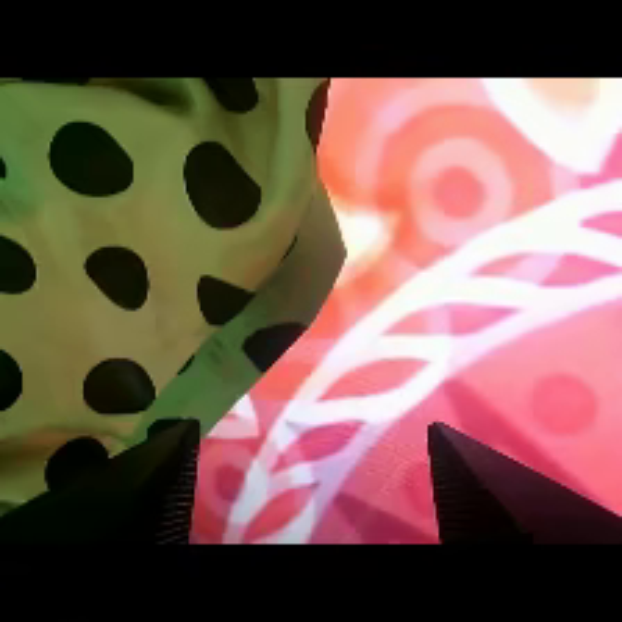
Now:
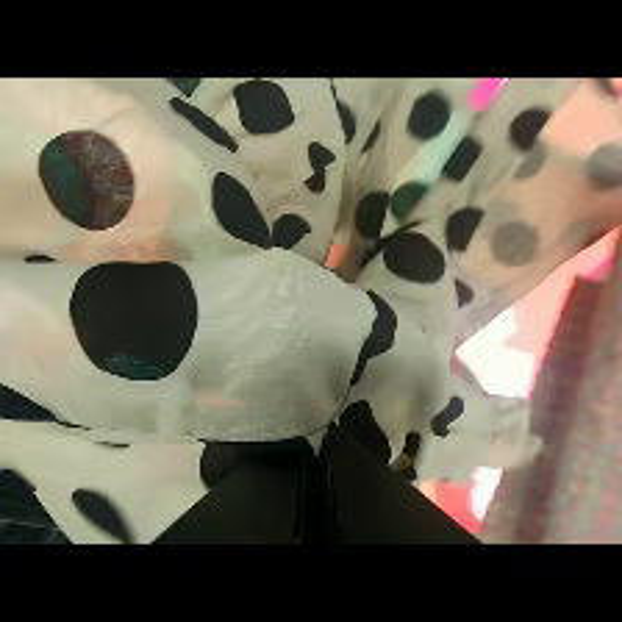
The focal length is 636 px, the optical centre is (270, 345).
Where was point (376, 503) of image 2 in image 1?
on the gripper
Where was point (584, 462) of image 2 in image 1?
out of view
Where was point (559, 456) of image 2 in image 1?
out of view
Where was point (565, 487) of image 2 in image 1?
out of view
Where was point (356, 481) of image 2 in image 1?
on the gripper
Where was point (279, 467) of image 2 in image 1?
on the gripper
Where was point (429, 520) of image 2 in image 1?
on the gripper
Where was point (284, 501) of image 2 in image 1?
on the gripper
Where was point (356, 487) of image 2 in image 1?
on the gripper
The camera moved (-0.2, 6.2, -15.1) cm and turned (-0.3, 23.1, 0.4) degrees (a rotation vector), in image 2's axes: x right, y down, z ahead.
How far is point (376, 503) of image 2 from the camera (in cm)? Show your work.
In image 1: it moves with the camera, so can't triangulate
Depth by eye ≈ 11.3 cm
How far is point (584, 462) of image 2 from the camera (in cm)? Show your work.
In image 1: out of view, so can't triangulate
Depth by eye ≈ 33.7 cm
